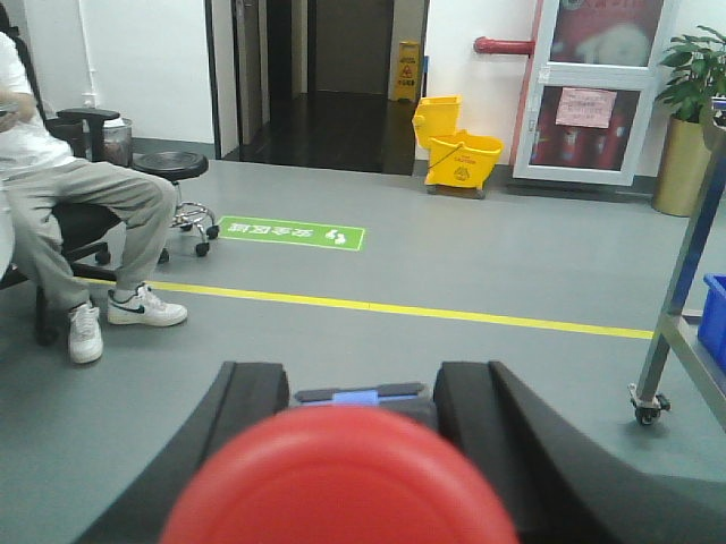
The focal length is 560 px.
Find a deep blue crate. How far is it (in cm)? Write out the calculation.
Location: (711, 329)
Opposite edges: (711, 274), (711, 355)
Span in the image = 355 - 274 = 81 px
Real span ~ 19.0 cm
Distance = focal length * real span / span in the image = 560 * 19.0 / 81 = 131.4 cm
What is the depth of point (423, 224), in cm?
294.1
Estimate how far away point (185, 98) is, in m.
3.638
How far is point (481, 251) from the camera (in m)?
2.686
